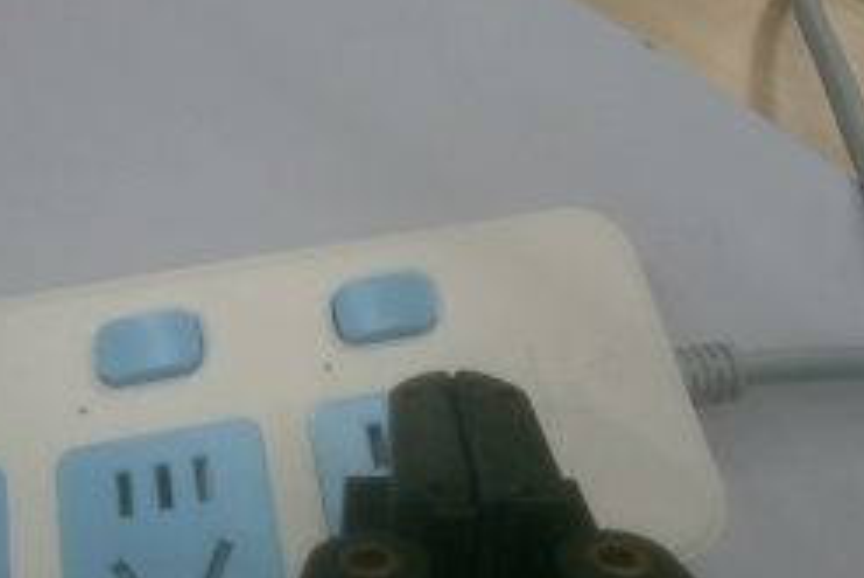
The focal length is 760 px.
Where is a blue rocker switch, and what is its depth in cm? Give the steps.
Pixel: (152, 345)
Opposite edges: (97, 356), (200, 338)
Span in the image = √((200 − 97)² + (356 − 338)²) = 105 px
Physical span ≈ 1.8 cm
Distance = focal length × physical span / span in the image = 760 × 1.8 / 105 = 13.0 cm
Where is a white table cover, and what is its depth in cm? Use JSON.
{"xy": [78, 124], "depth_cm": 18.9}
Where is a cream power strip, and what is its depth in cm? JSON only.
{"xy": [589, 317], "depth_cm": 14.1}
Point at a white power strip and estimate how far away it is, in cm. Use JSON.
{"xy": [169, 492], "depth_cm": 12.5}
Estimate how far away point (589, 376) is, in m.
0.14
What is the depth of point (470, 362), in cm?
13.6
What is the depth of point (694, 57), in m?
0.23
